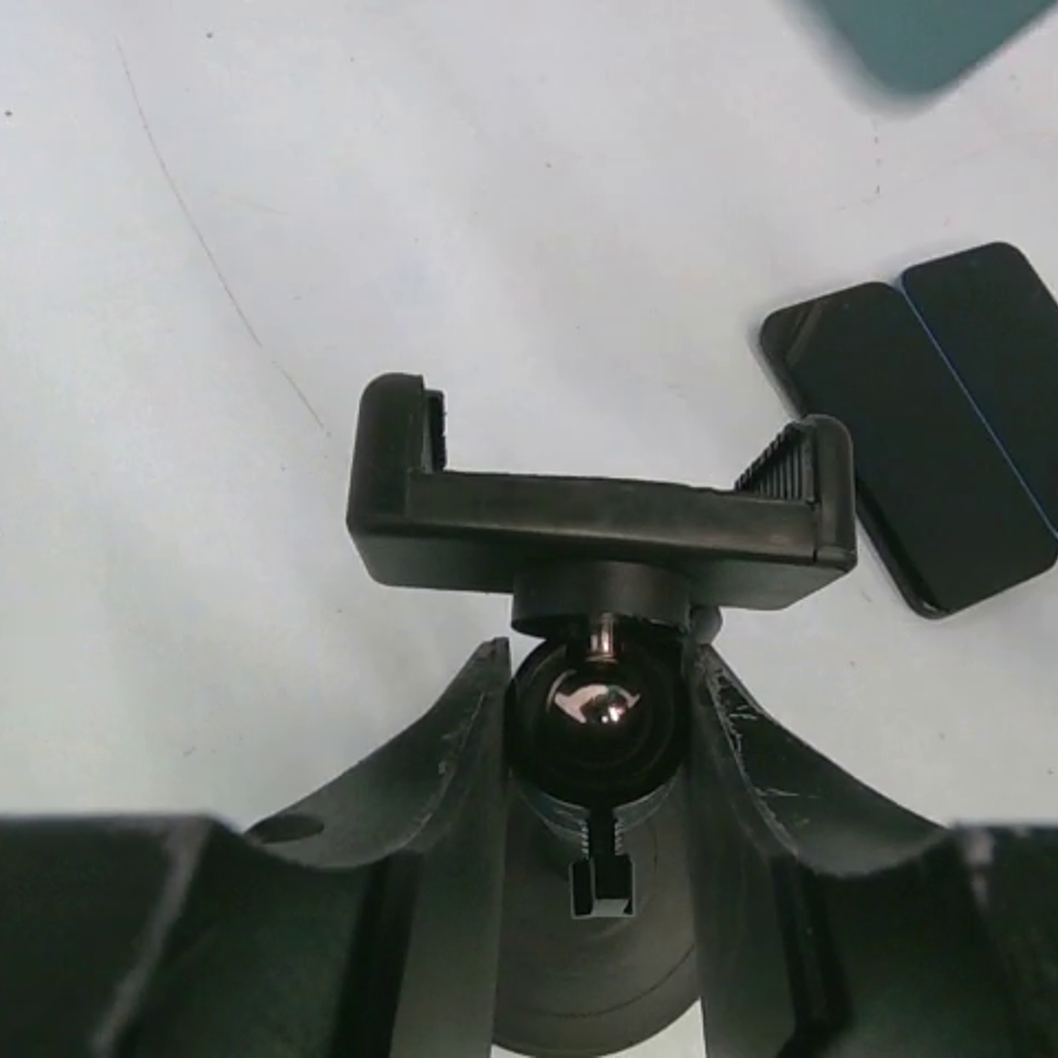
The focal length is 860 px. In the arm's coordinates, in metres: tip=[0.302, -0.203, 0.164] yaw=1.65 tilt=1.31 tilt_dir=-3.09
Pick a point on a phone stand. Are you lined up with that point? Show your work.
Phone stand: pixel (600, 532)
Spot straight below the gripper: (603, 638)
Offset right in the picture ≈ -0.005 m
Offset up in the picture ≈ 0.006 m
Picture right, in the arm's axes = (cos(yaw), sin(yaw)) = (cos(1.65), sin(1.65)) = (-0.079, 0.997)
Picture up, in the arm's axes = (-sin(yaw), cos(yaw)) = (-0.997, -0.079)
Move = offset right × picture right + offset up × picture up = -0.005 × (-0.079, 0.997) + 0.006 × (-0.997, -0.079) = (-0.006, -0.005) m
New position = tip + move = (0.302, -0.203) + (-0.006, -0.005) = (0.296, -0.208) m
Length of the move = √((-0.006)² + (-0.005)²) = 0.008 m
Lined up (within 0.02 m)? 0.008 < 0.02, so yes
